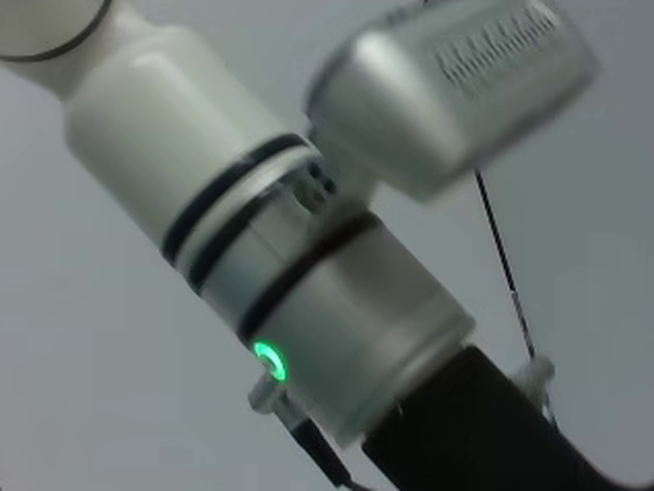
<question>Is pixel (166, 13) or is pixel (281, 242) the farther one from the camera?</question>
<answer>Farther: pixel (166, 13)</answer>
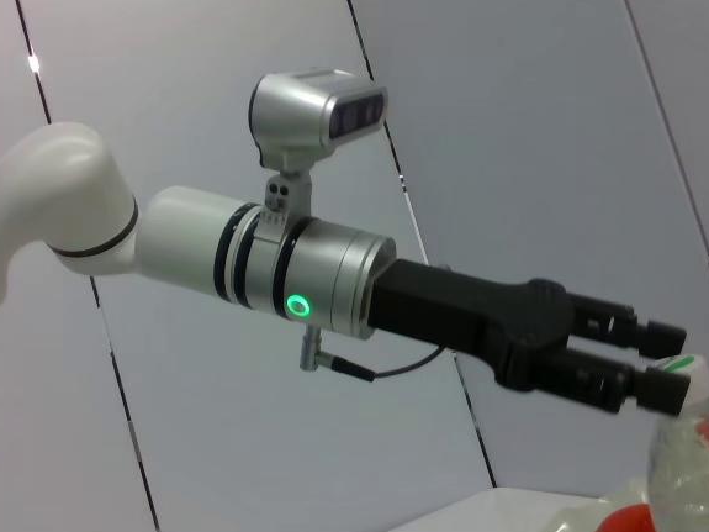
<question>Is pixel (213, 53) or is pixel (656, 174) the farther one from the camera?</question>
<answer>Farther: pixel (213, 53)</answer>
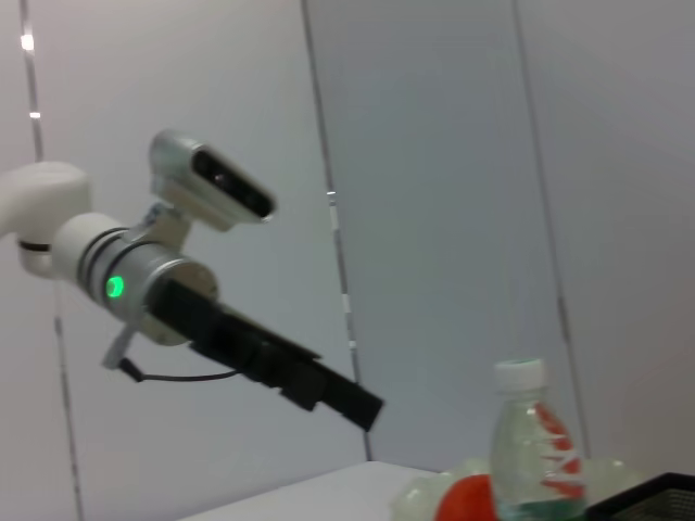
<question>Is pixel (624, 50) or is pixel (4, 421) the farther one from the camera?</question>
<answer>Farther: pixel (4, 421)</answer>
